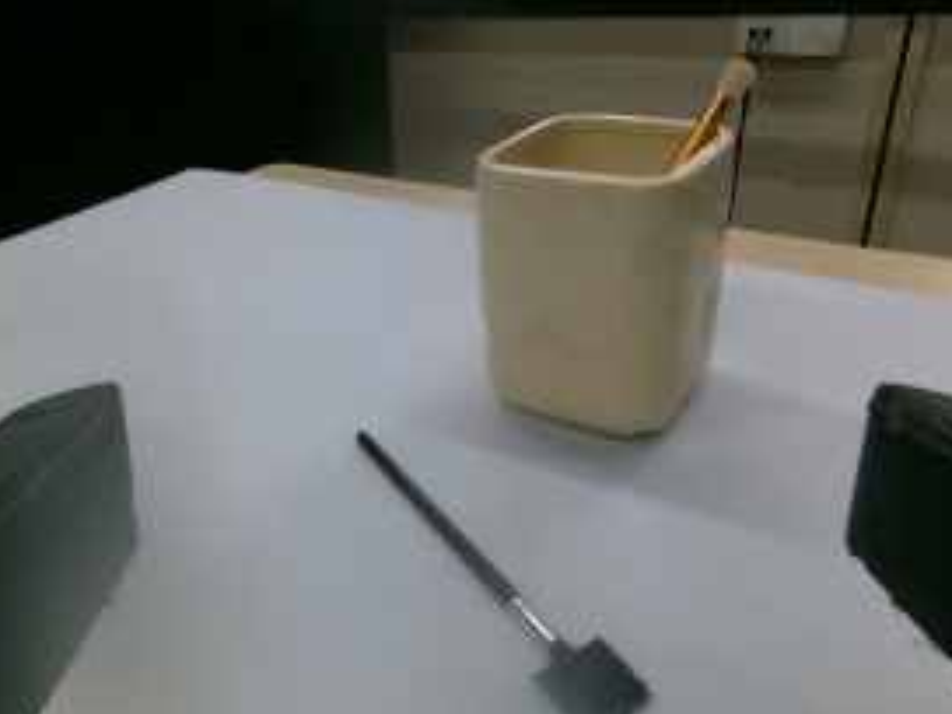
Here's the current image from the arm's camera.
| estimated width of the cream square cup | 9 cm |
| nearest pick (the brush located at 589,684, the cream square cup) | the brush |
| max dimension of the cream square cup | 14 cm |
